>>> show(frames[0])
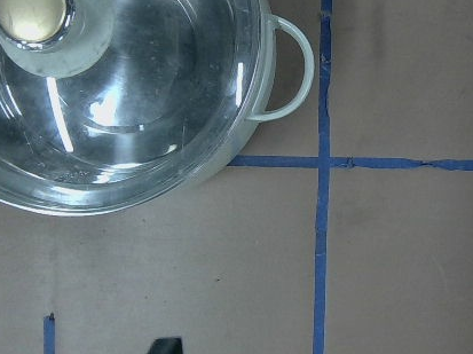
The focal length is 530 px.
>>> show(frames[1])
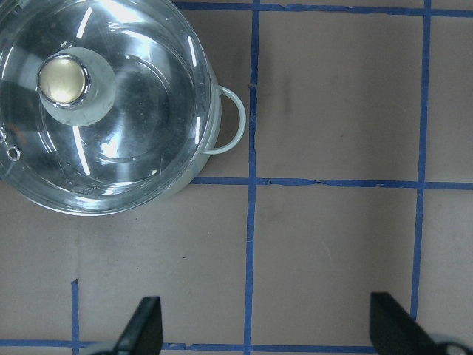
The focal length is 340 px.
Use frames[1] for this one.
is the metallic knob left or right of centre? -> left
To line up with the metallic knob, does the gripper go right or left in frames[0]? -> left
